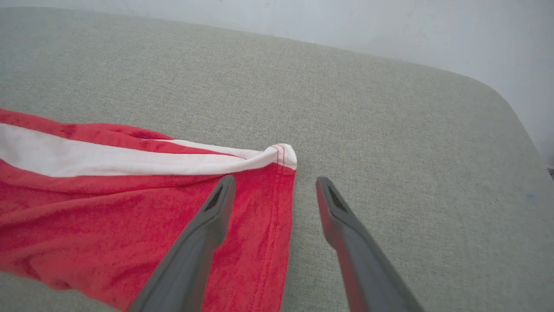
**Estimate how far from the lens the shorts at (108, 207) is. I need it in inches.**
about 6.7 in

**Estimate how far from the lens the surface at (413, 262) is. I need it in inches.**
about 6.7 in

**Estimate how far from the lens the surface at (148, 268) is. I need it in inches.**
about 6.0 in

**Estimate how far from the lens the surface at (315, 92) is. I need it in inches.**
about 10.7 in

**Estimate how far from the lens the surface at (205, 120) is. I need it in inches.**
about 9.3 in

